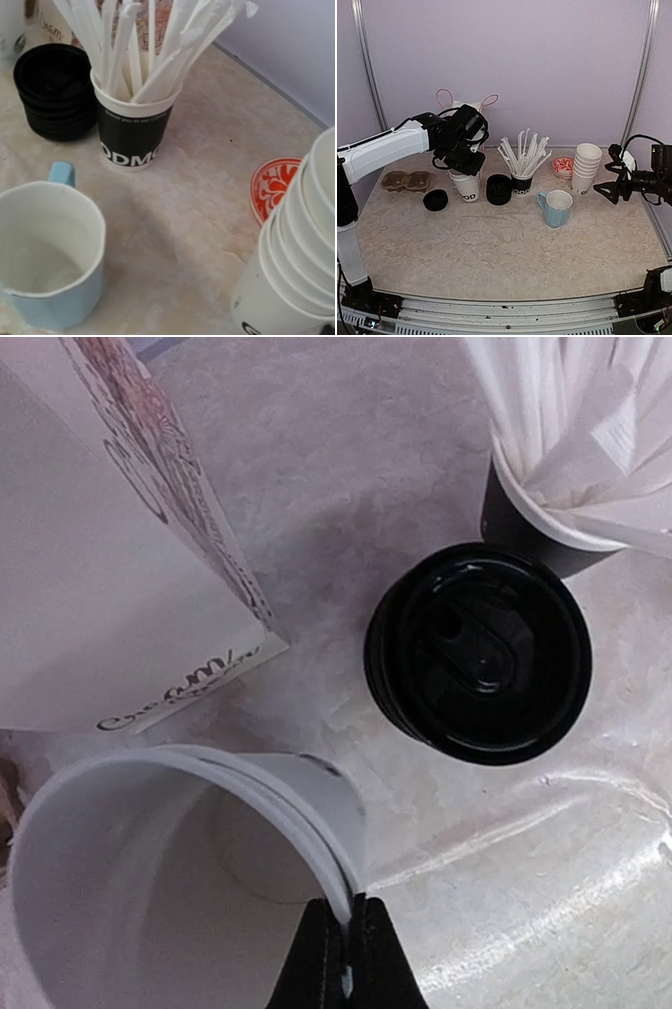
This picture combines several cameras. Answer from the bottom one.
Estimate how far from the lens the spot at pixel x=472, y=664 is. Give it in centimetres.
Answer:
Looks like 20.2 centimetres.
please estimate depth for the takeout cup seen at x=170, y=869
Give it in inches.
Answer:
It's about 5.9 inches away.
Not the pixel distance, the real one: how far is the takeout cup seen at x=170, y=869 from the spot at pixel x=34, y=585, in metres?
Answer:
That's roughly 0.100 metres.
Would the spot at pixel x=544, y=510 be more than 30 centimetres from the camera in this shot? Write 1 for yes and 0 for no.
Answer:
0
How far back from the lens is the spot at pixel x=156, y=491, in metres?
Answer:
It's about 0.129 metres away.
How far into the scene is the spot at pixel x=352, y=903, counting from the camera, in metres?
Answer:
Depth: 0.086 metres.
